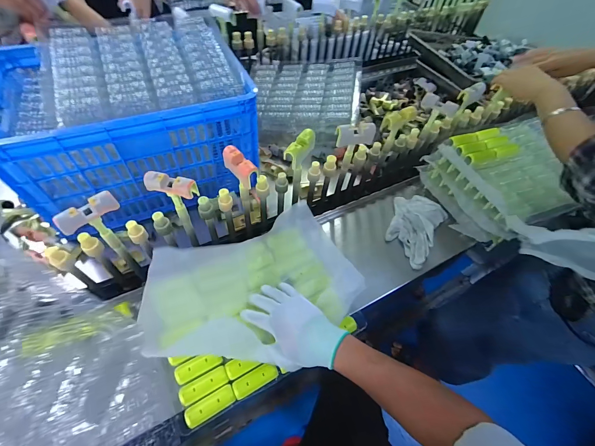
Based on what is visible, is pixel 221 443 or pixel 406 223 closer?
pixel 406 223

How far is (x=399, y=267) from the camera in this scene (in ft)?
2.215

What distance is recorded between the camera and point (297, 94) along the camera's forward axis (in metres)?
0.854

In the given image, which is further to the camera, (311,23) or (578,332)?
(311,23)

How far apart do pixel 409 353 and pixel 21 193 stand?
1475 mm

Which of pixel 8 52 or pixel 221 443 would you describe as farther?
pixel 221 443

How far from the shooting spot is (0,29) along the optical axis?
3.032 feet

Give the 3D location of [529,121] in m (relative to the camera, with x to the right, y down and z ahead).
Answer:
(0.619, -0.270, 0.763)

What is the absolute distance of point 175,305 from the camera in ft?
1.644

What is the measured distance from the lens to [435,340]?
1.128 metres

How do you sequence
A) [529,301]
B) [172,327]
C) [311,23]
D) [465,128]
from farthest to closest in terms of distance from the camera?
[311,23]
[465,128]
[529,301]
[172,327]

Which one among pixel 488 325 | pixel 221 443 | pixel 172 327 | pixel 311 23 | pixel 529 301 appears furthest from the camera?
pixel 221 443

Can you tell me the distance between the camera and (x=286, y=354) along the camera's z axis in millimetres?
468

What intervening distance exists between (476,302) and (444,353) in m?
0.363

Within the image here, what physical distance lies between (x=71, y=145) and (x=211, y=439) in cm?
117.1

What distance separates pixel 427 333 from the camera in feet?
3.827

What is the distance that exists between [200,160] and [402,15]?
3.395ft

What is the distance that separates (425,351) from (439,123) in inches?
38.17

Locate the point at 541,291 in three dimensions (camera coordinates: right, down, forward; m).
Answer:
(0.550, 0.154, 0.644)

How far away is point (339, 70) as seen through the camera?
0.884 metres

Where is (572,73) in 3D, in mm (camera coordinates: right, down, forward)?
(642, -351, 668)

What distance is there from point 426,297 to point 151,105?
1.644 m

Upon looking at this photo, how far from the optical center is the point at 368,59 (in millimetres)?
1227
